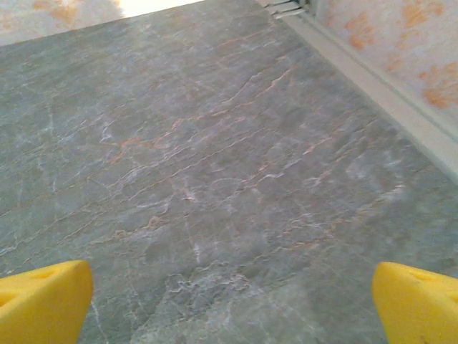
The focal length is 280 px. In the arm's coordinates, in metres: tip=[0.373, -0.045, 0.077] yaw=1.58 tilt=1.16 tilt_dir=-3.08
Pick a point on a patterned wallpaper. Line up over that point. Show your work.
Patterned wallpaper: pixel (408, 36)
Where the gripper would land: (247, 320)
Error right in the image ≈ 0.184 m
Error up in the image ≈ 0.268 m
Image right, in the arm's axes = (cos(yaw), sin(yaw)) = (cos(1.58), sin(1.58)) = (-0.009, 1.000)
Image up, in the arm's axes = (-sin(yaw), cos(yaw)) = (-1.000, -0.009)
Move = error right × image right + error up × image up = 0.184 × (-0.009, 1.000) + 0.268 × (-1.000, -0.009) = (-0.270, 0.182) m
New position = tip + move = (0.373, -0.045) + (-0.270, 0.182) = (0.103, 0.137) m
Distance to move = √((-0.270)² + 0.182²) = 0.326 m
Lined up before moving (within 0.02 m)? 0.326 ≥ 0.02, so no
